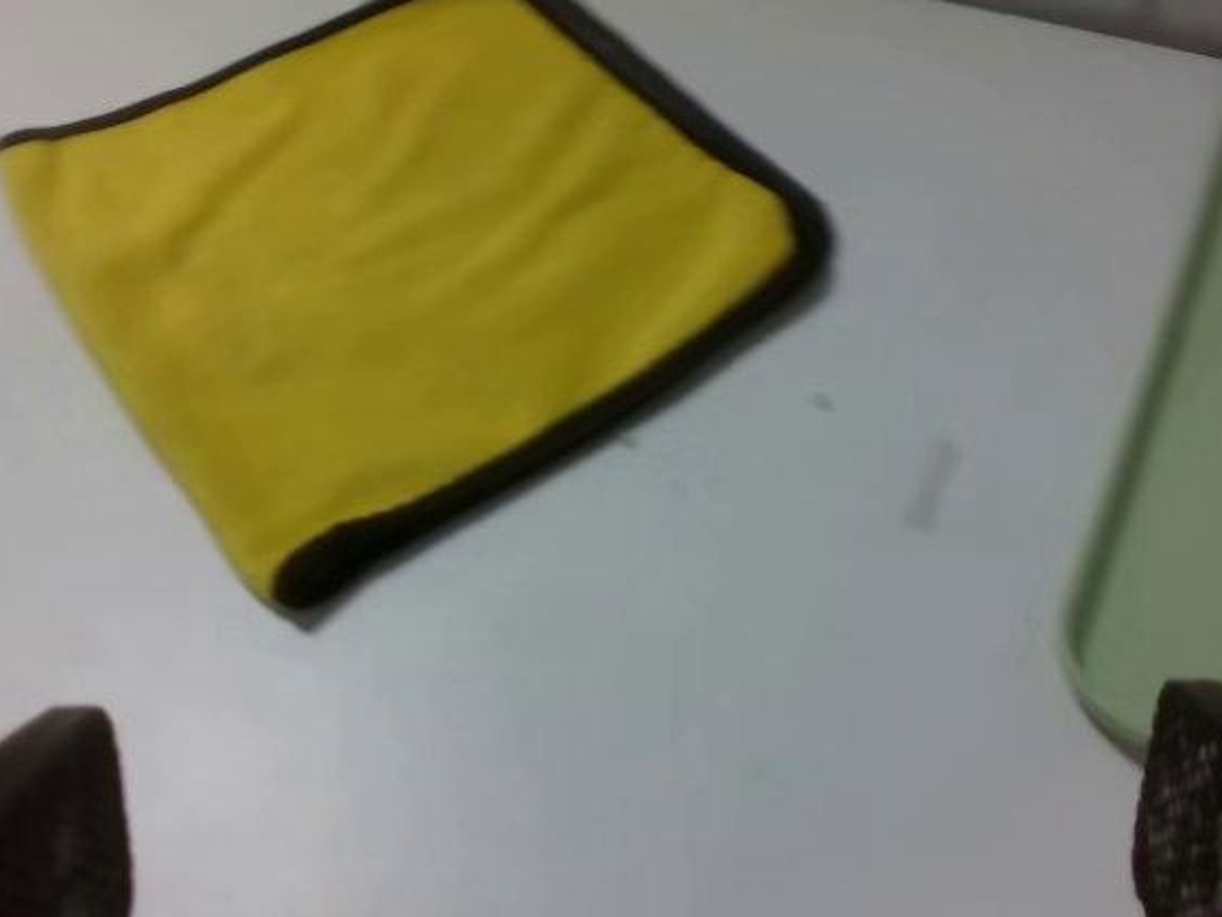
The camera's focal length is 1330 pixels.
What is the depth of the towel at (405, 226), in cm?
53.7
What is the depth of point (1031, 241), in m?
0.497
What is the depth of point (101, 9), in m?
0.632
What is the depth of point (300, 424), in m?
0.474
